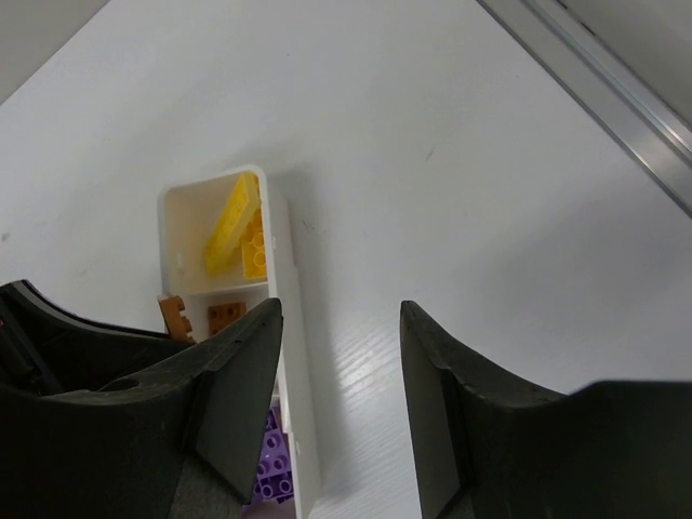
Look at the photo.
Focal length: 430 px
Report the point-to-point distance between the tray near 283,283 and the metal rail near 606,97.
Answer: Best guess: 0.29 metres.
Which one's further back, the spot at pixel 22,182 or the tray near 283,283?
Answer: The spot at pixel 22,182 is the more distant one.
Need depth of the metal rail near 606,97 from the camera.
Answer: 0.32 metres.
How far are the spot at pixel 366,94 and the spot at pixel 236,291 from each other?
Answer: It's about 0.21 metres.
